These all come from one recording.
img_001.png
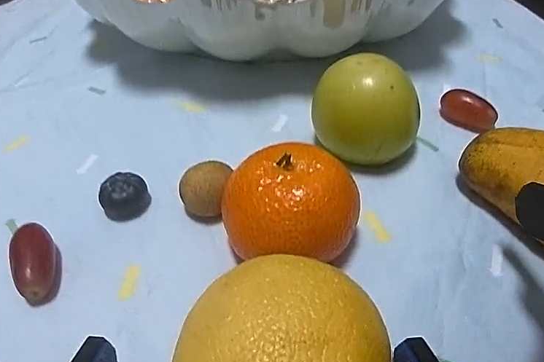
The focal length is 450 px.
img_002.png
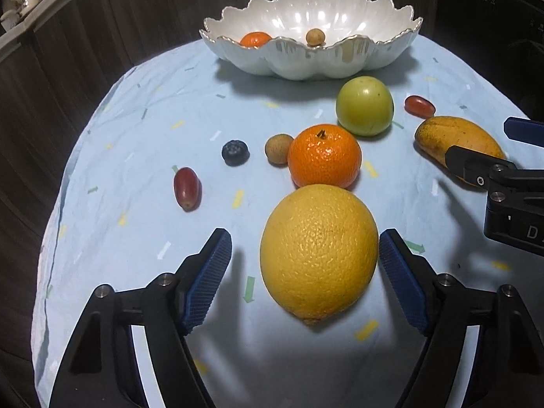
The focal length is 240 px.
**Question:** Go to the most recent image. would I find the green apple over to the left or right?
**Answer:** right

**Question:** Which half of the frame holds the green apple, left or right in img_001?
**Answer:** right

